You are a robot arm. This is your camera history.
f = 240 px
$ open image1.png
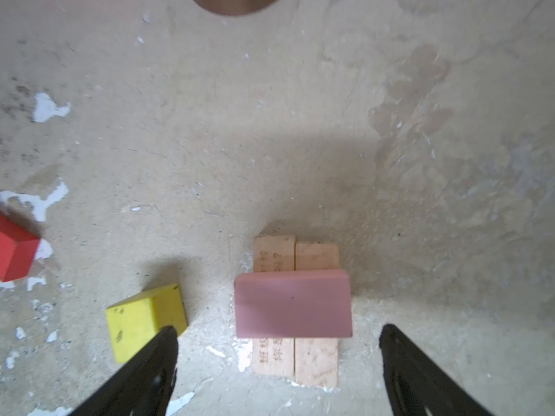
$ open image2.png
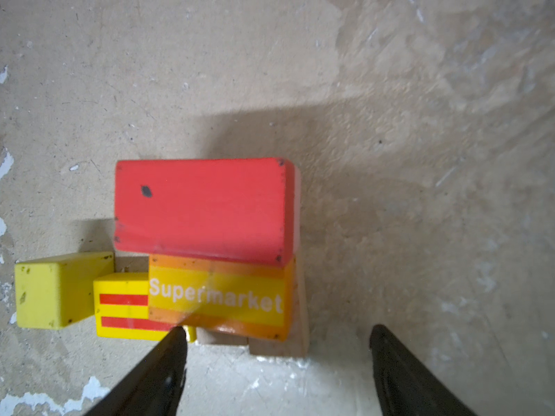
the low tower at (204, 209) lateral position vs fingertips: 0.021 metres to the left
